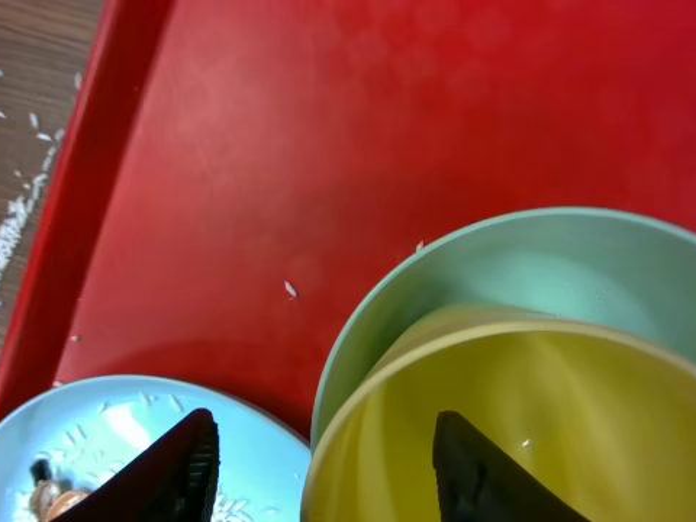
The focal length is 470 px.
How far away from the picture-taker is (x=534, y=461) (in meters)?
0.134

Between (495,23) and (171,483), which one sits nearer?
(171,483)

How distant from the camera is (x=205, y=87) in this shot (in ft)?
0.551

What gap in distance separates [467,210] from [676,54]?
7.7 cm

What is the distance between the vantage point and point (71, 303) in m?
0.181

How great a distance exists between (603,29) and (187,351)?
0.178 m

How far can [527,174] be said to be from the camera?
15.5cm

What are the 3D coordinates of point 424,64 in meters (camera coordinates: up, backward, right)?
(0.065, -0.157, 0.025)

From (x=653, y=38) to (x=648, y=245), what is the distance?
0.075 metres

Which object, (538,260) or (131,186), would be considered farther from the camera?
(131,186)

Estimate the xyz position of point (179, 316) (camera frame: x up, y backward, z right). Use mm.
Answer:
(-21, -176, -64)

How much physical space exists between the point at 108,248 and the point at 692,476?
187mm

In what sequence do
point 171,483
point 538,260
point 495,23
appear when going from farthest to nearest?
point 495,23 > point 538,260 > point 171,483

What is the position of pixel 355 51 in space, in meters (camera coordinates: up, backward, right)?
(0.071, -0.160, 0.003)

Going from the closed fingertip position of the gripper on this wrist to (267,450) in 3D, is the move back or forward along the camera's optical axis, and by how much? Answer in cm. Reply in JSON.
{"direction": "forward", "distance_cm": 6.2}

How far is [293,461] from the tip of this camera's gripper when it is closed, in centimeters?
6.9

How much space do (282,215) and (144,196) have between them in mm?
55

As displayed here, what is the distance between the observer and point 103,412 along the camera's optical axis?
171 millimetres

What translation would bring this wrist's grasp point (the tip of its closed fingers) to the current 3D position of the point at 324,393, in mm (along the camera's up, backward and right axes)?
(1, -24, -1)

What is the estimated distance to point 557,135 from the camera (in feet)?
0.502

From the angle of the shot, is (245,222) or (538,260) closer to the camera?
(538,260)

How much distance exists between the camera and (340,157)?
6.42 inches

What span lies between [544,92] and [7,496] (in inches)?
9.90

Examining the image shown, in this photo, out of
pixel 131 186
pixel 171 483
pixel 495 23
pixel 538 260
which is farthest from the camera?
pixel 131 186

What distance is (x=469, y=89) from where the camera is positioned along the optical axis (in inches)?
6.13

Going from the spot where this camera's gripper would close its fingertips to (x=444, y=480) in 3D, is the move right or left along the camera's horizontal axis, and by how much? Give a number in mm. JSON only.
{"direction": "right", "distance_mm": 23}

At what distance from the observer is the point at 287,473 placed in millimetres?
160
